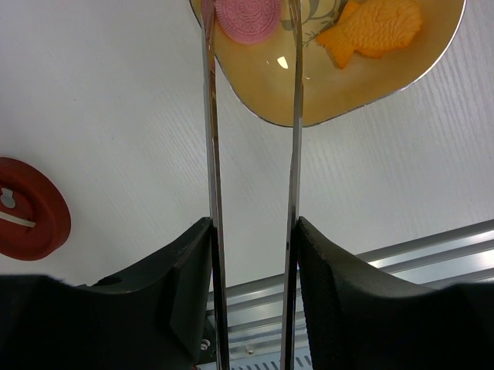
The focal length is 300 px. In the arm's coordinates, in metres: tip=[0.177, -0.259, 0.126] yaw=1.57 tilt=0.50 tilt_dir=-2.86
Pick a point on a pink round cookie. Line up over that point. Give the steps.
Pink round cookie: at (249, 21)
Going straight down, the gripper lands at: (274, 157)
Offset right in the picture: about -0.016 m
Offset up in the picture: about 0.100 m
Picture right, in the arm's axes = (cos(yaw), sin(yaw)) = (cos(1.57), sin(1.57)) = (0.001, 1.000)
Picture up, in the arm's axes = (-sin(yaw), cos(yaw)) = (-1.000, 0.001)
Move = offset right * picture right + offset up * picture up = -0.016 * (0.001, 1.000) + 0.100 * (-1.000, 0.001) = (-0.100, -0.016) m
New position = tip + move = (0.177, -0.259) + (-0.100, -0.016) = (0.077, -0.275) m
Distance to move = sqrt((-0.100)^2 + (-0.016)^2) = 0.101 m
Lined up already (within 0.02 m)? 0.101 >= 0.02, so no
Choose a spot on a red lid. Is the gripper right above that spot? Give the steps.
Red lid: at (35, 216)
Going straight down, the gripper lands at: (274, 157)
Offset right in the picture: about -0.244 m
Offset up in the picture: about -0.070 m
Picture right, in the arm's axes = (cos(yaw), sin(yaw)) = (cos(1.57), sin(1.57)) = (0.001, 1.000)
Picture up, in the arm's axes = (-sin(yaw), cos(yaw)) = (-1.000, 0.001)
Move = offset right * picture right + offset up * picture up = -0.244 * (0.001, 1.000) + (-0.070) * (-1.000, 0.001) = (0.070, -0.244) m
New position = tip + move = (0.177, -0.259) + (0.070, -0.244) = (0.247, -0.503) m
Distance to move = sqrt(0.070^2 + (-0.244)^2) = 0.254 m
Lined up (within 0.02 m)? 0.254 >= 0.02, so no
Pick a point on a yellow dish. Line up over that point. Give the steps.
Yellow dish: at (258, 71)
Going straight down, the gripper lands at: (274, 157)
Offset right in the picture: about -0.011 m
Offset up in the picture: about 0.068 m
Picture right, in the arm's axes = (cos(yaw), sin(yaw)) = (cos(1.57), sin(1.57)) = (0.001, 1.000)
Picture up, in the arm's axes = (-sin(yaw), cos(yaw)) = (-1.000, 0.001)
Move = offset right * picture right + offset up * picture up = -0.011 * (0.001, 1.000) + 0.068 * (-1.000, 0.001) = (-0.068, -0.011) m
New position = tip + move = (0.177, -0.259) + (-0.068, -0.011) = (0.109, -0.270) m
Distance to move = sqrt((-0.068)^2 + (-0.011)^2) = 0.069 m
Lined up already (within 0.02 m)? 0.069 >= 0.02, so no
